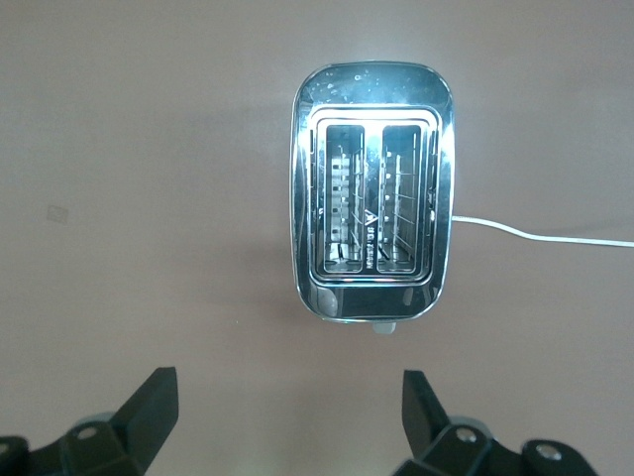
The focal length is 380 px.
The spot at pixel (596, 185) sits 21.2 in from the camera.
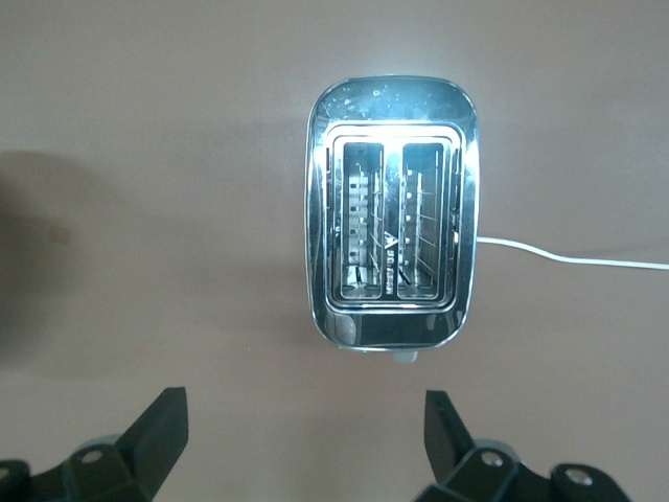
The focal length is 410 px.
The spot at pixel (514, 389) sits 22.8 in from the camera.
